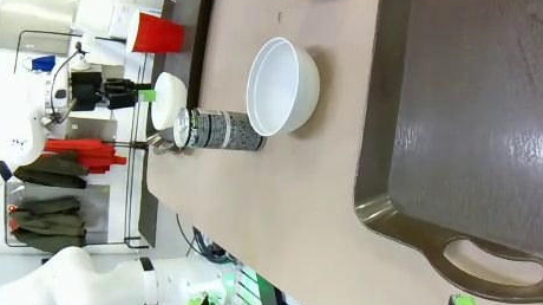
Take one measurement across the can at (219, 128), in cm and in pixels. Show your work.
Actual size ~ 4.7 cm
Edge pixels: (218, 148), (220, 111)
Size in pixels = sqrt((220 - 218)**2 + (148 - 111)**2) = 37 px
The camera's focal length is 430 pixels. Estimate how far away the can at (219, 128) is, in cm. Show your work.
Distance = focal length * actual size / size in pixels = 430 * 4.7 / 37 = 54.6 cm
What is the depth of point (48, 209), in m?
3.41
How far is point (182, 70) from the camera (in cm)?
87.1
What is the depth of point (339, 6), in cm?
46.1
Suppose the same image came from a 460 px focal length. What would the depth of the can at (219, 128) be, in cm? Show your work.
Distance = focal length * actual size / size in pixels = 460 * 4.7 / 37 = 58.4 cm
